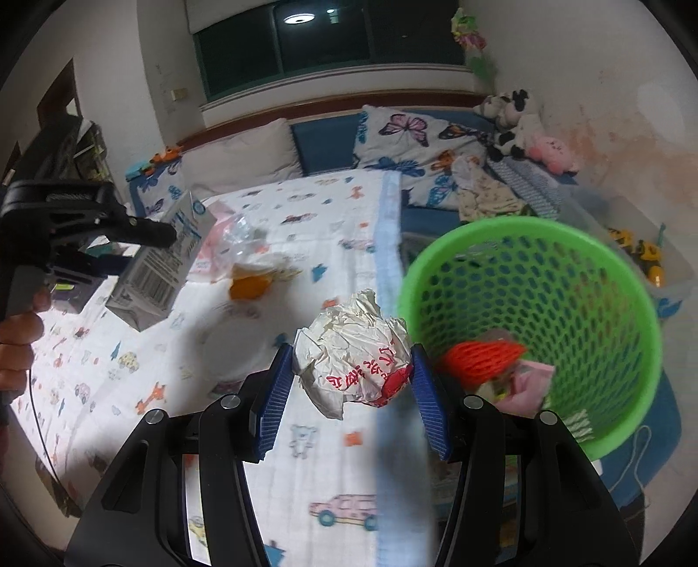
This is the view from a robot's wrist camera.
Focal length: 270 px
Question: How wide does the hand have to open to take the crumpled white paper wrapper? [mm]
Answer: 51 mm, roughly.

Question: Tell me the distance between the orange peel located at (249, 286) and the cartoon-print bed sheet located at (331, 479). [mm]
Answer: I get 206 mm.

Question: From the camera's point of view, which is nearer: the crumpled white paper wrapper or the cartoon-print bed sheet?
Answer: The crumpled white paper wrapper is closer to the camera.

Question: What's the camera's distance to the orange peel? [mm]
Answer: Its depth is about 275 mm.

